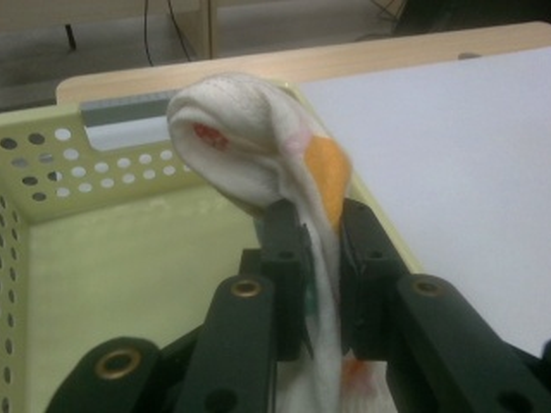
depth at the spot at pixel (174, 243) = 0.272 m
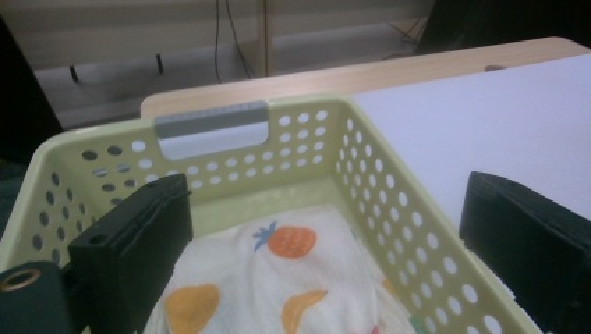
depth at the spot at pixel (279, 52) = 1.738 m
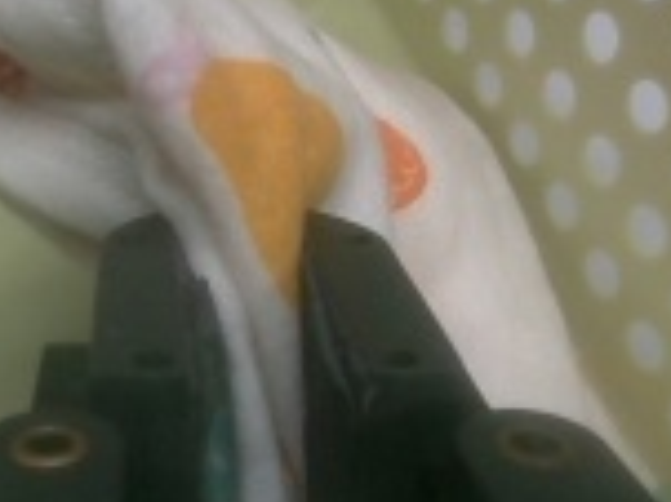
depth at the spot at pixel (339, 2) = 0.236 m
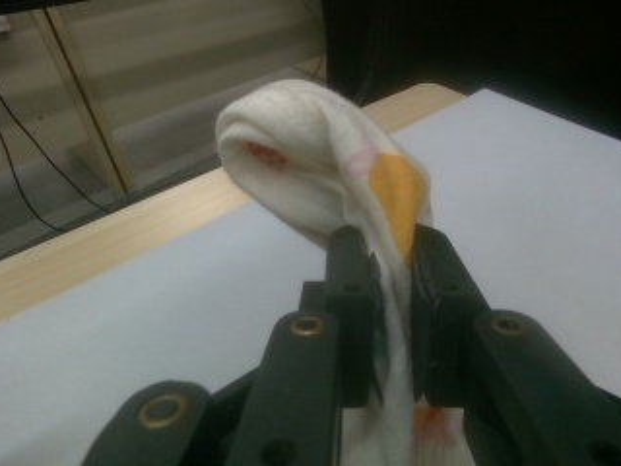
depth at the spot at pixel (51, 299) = 0.343 m
